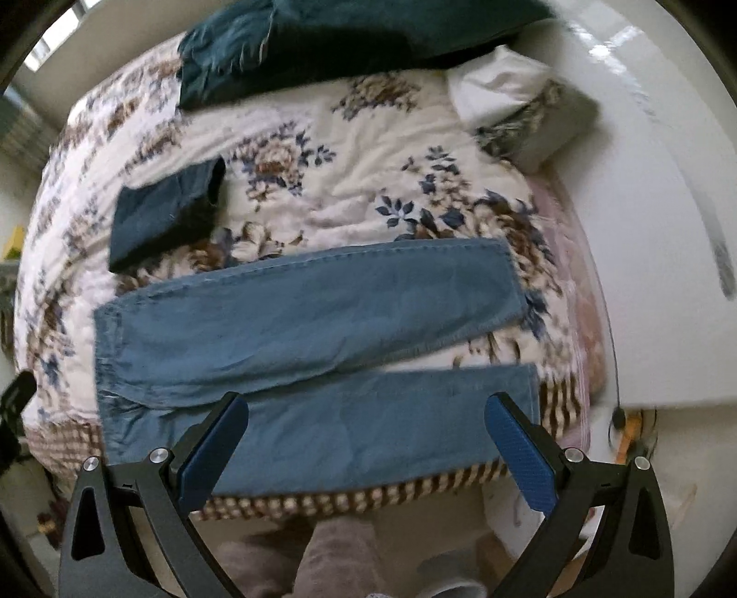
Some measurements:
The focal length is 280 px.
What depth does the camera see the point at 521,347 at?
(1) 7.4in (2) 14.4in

2

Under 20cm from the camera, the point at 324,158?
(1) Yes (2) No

2

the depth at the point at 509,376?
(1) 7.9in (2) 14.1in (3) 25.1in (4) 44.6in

2

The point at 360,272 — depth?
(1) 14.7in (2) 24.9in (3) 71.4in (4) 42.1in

1

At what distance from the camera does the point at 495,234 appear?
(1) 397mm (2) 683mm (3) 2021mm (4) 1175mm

1

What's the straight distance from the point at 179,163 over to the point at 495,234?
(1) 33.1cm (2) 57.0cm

2

